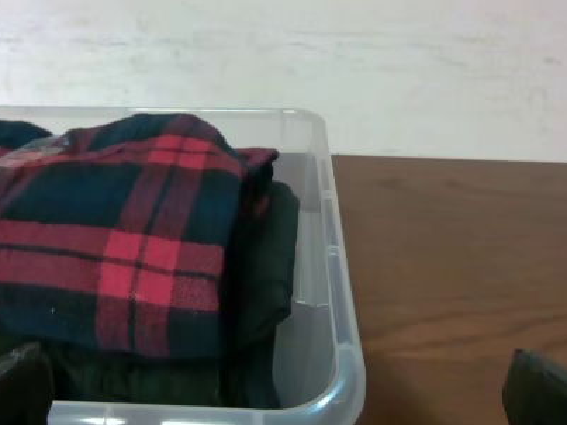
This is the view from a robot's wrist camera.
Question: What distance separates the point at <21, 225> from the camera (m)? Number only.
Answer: 0.186

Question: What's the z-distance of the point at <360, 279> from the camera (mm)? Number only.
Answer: 402

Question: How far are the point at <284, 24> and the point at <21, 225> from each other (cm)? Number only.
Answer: 41.7

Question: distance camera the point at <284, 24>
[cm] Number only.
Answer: 52.3

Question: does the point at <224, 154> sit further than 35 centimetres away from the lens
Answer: No

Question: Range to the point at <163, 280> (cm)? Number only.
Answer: 17.6

